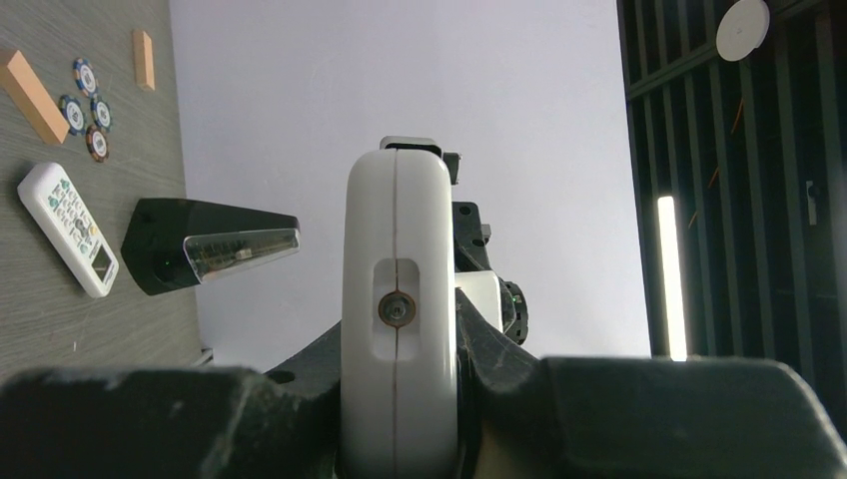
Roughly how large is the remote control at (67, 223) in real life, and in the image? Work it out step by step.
True size ≈ 13.1 cm
Endpoints: (32, 170), (110, 286)
Size in the image = sqrt((110 - 32)^2 + (286 - 170)^2) = 140 px
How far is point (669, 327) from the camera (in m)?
2.543
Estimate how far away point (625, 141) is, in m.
0.964
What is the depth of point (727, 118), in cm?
218.1
